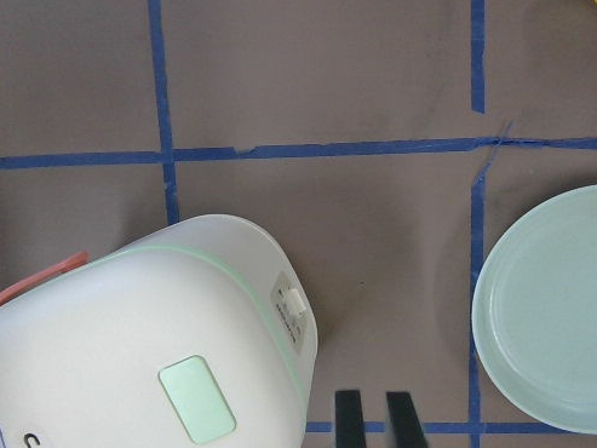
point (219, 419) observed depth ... 29 cm.
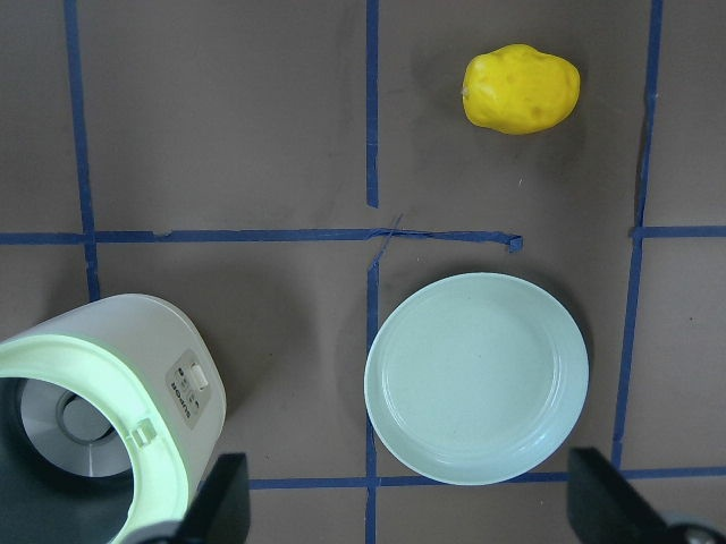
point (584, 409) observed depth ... 50 cm.
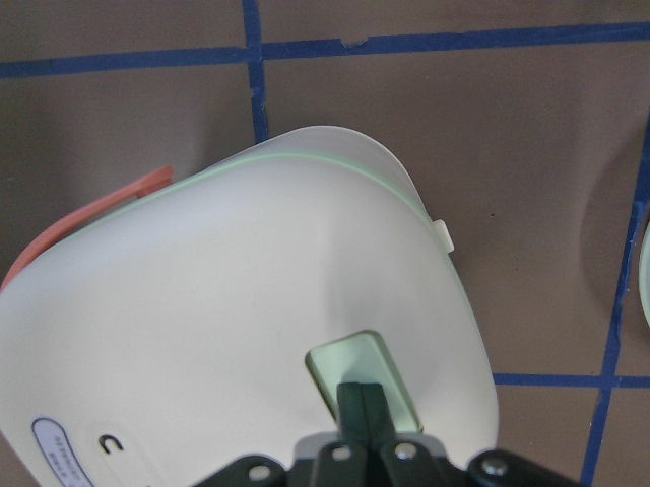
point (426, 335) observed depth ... 15 cm.
